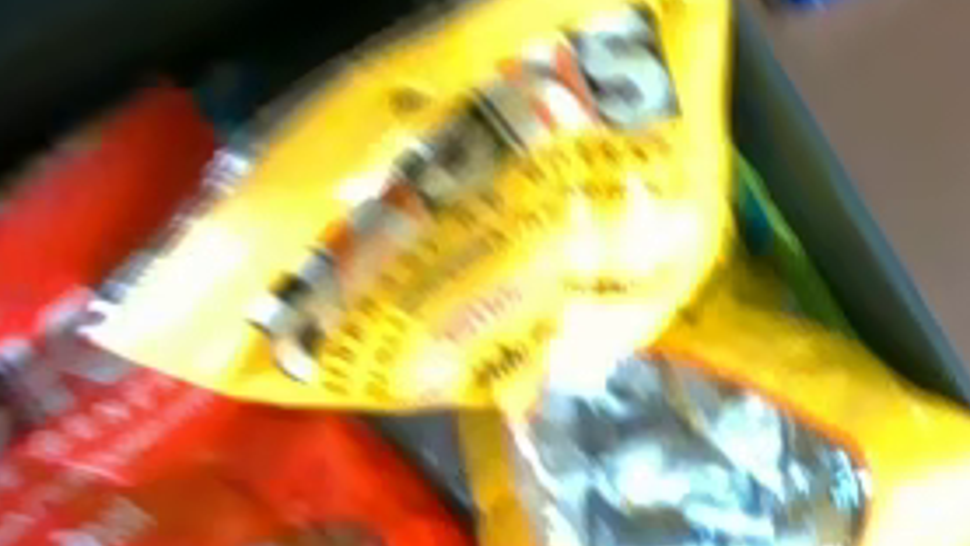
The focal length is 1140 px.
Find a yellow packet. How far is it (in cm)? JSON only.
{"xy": [470, 218], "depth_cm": 17.6}
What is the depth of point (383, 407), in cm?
19.1
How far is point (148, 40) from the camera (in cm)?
19.1
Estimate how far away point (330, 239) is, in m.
0.175
